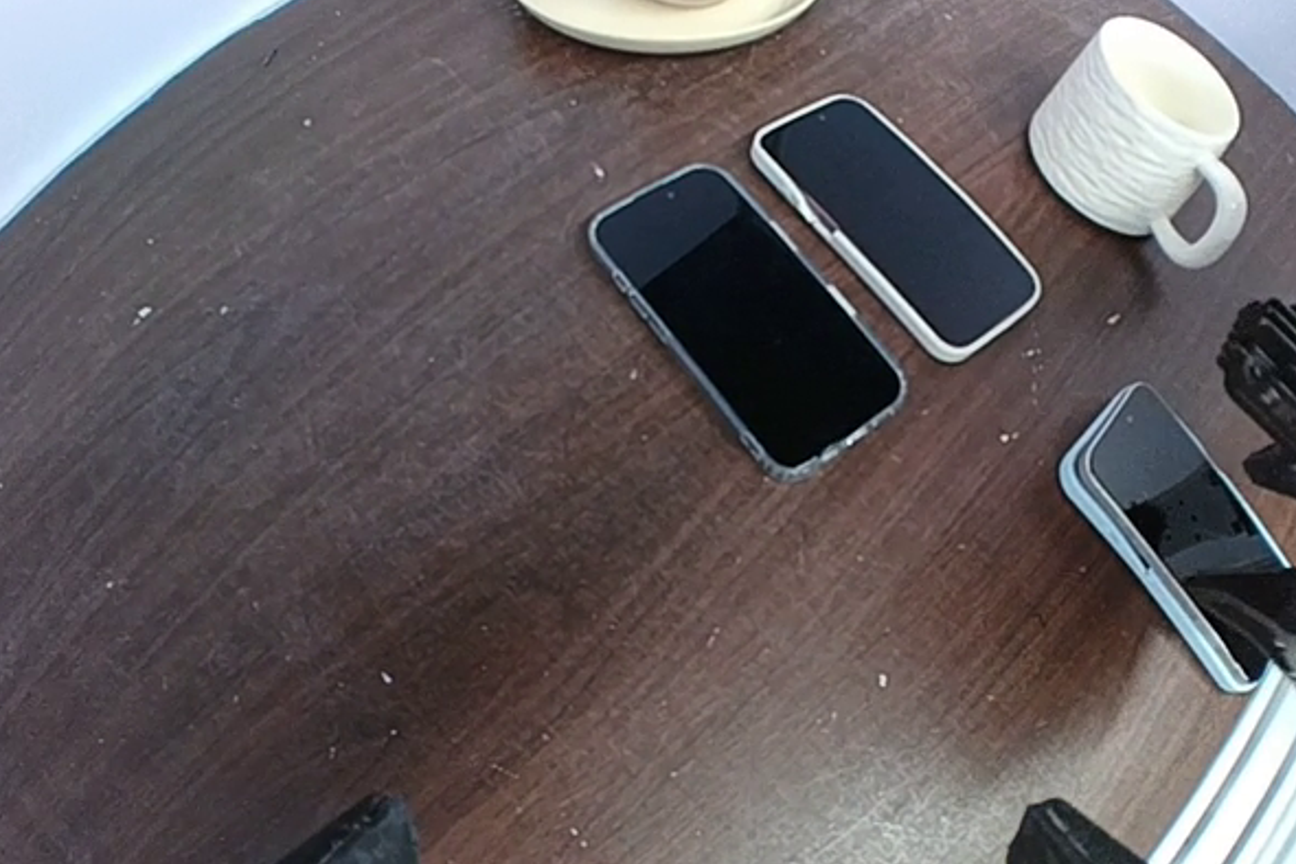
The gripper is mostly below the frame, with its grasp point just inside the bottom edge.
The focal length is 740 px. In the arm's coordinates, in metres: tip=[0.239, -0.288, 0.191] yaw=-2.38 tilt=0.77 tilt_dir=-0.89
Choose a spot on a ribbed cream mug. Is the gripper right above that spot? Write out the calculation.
Ribbed cream mug: pixel (1134, 128)
Spot straight below the gripper: (675, 773)
Error right in the image ≈ 0.213 m
Error up in the image ≈ 0.276 m
Image right, in the arm's axes = (cos(yaw), sin(yaw)) = (cos(-2.38), sin(-2.38)) = (-0.724, -0.690)
Image up, in the arm's axes = (-sin(yaw), cos(yaw)) = (0.690, -0.724)
Move = error right * image right + error up * image up = 0.213 * (-0.724, -0.690) + 0.276 * (0.690, -0.724) = (0.036, -0.347) m
Target = tip + move = (0.239, -0.288) + (0.036, -0.347) = (0.275, -0.635) m
Distance to move = sqrt(0.036^2 + (-0.347)^2) = 0.349 m
Lined up (within 0.02 m)? 0.349 >= 0.02, so no
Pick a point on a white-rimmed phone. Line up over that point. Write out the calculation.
White-rimmed phone: pixel (1139, 474)
Spot straight below the gripper: (675, 773)
Error right in the image ≈ 0.206 m
Error up in the image ≈ 0.119 m
Image right, in the arm's axes = (cos(yaw), sin(yaw)) = (cos(-2.38), sin(-2.38)) = (-0.724, -0.690)
Image up, in the arm's axes = (-sin(yaw), cos(yaw)) = (0.690, -0.724)
Move = error right * image right + error up * image up = 0.206 * (-0.724, -0.690) + 0.119 * (0.690, -0.724) = (-0.067, -0.228) m
Target = tip + move = (0.239, -0.288) + (-0.067, -0.228) = (0.172, -0.516) m
Distance to move = sqrt((-0.067)^2 + (-0.228)^2) = 0.238 m
Lined up before moving (within 0.02 m)? 0.238 >= 0.02, so no
